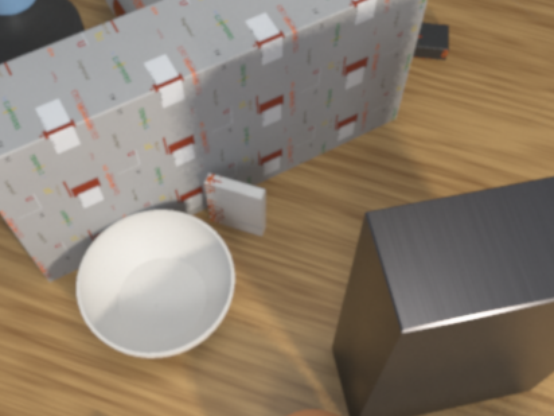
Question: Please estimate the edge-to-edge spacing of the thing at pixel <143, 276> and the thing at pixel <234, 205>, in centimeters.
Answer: 1.7

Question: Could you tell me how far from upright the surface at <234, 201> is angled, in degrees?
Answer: 0

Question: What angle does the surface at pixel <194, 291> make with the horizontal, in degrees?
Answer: 0

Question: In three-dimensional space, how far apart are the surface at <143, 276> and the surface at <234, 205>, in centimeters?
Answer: 7.2

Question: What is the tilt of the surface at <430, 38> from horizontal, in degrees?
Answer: 0

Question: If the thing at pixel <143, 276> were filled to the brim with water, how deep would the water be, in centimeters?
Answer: 2.8

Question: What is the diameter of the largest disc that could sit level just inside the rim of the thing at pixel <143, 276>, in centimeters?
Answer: 8.7

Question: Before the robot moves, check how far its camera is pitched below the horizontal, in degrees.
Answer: 62

